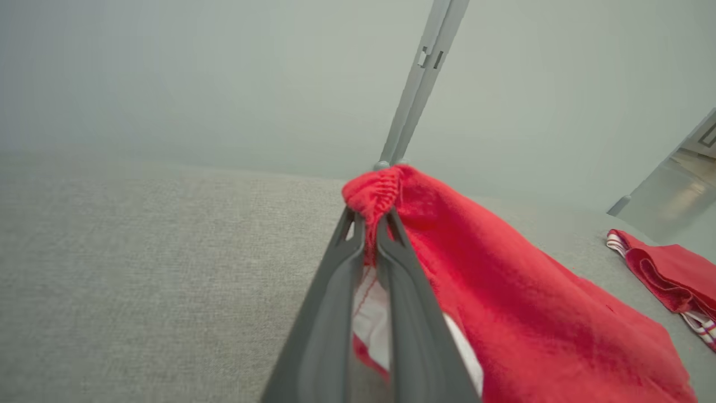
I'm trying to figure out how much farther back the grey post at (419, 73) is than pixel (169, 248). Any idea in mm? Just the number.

345

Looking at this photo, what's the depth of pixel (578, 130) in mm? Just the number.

715

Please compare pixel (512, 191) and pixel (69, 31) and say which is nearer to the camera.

pixel (69, 31)

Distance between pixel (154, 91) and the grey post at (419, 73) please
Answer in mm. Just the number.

493

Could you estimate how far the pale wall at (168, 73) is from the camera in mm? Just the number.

456

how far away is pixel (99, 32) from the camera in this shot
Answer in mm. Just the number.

400

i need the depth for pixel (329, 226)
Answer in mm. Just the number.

260

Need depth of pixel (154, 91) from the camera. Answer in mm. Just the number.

469

